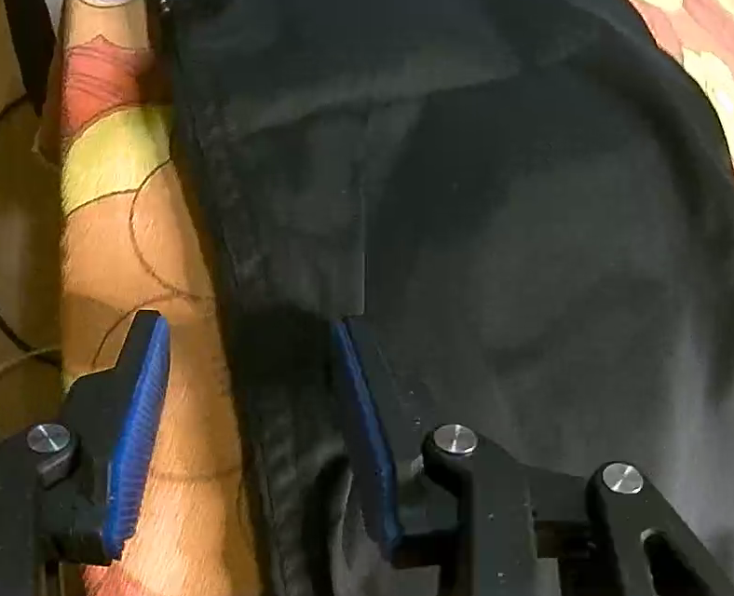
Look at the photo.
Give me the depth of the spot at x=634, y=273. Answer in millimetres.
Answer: 152 mm
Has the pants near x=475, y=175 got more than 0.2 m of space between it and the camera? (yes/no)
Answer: no
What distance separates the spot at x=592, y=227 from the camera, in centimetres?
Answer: 15 cm
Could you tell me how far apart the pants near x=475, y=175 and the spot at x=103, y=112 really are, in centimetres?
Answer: 10 cm
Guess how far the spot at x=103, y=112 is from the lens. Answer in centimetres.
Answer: 13 cm
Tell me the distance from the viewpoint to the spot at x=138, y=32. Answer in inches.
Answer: 5 in
